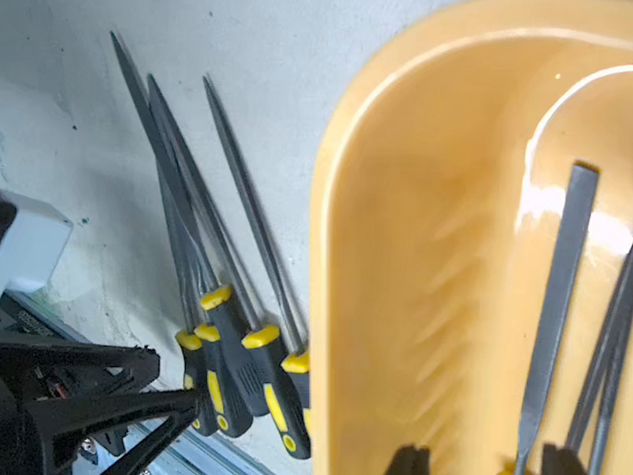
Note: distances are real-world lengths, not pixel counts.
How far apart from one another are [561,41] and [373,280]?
0.071m

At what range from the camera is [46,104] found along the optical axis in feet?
1.136

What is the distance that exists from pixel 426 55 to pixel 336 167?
0.028 meters

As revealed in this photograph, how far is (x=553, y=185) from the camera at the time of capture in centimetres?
13.2

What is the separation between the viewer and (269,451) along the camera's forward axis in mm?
327

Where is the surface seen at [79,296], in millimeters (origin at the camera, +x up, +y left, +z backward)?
(-34, 150, -434)

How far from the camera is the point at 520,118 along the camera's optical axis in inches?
4.99

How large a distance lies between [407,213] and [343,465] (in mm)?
65

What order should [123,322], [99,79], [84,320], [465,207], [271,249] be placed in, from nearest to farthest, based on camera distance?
[465,207] < [271,249] < [99,79] < [123,322] < [84,320]

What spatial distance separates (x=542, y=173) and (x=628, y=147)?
25 mm

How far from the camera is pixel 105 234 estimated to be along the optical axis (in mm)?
362

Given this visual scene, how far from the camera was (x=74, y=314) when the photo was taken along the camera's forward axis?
1.485ft

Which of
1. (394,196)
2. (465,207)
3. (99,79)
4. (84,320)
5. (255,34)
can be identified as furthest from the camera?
(84,320)

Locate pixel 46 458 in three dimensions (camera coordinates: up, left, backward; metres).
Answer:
(-0.074, 0.092, -0.244)

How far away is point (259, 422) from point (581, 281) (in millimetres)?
224

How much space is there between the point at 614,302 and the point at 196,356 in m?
0.224

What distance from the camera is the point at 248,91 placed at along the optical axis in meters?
0.217

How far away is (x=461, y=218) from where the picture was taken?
138 mm

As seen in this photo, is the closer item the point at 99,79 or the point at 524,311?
the point at 524,311

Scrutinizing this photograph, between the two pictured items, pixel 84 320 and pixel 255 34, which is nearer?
pixel 255 34

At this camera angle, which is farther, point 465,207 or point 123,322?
point 123,322

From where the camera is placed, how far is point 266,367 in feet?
0.879

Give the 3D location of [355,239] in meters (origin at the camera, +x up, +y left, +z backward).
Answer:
(0.000, -0.009, -0.110)
